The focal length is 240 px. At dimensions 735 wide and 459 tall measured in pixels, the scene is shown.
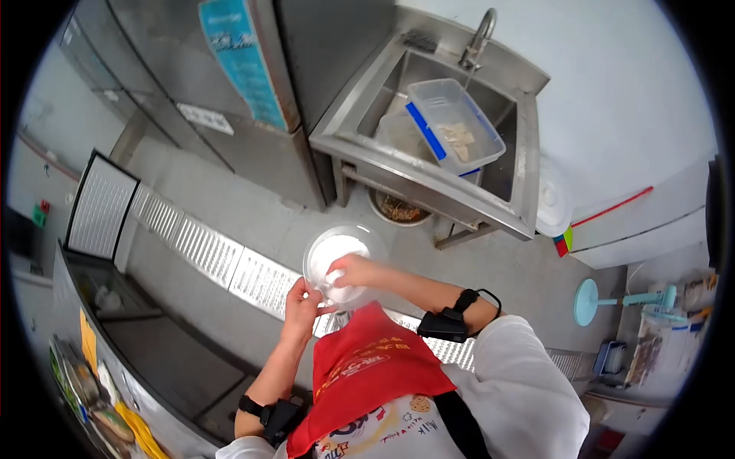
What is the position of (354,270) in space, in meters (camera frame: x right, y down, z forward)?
(-0.021, 0.096, 0.409)

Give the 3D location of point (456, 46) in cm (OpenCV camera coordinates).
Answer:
(41.6, -78.6, 81.9)

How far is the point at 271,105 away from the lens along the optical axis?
0.433 m

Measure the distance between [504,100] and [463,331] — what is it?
1.044m

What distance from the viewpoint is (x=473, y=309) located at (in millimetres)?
316

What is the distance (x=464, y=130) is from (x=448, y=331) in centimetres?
76.4

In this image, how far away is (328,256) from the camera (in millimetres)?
471

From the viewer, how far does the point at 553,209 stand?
103.3 cm

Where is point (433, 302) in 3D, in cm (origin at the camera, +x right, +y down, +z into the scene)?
(10.8, 13.6, 34.6)

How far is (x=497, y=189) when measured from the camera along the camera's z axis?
0.901m

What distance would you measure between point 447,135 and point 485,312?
25.45 inches

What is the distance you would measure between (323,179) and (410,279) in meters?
0.657

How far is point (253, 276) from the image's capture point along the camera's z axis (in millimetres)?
1272

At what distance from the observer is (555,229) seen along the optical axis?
106.2cm

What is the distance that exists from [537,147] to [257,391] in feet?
3.447

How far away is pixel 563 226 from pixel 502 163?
0.707 metres

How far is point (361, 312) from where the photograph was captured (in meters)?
0.804

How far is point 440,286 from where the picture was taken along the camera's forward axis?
1.132 feet
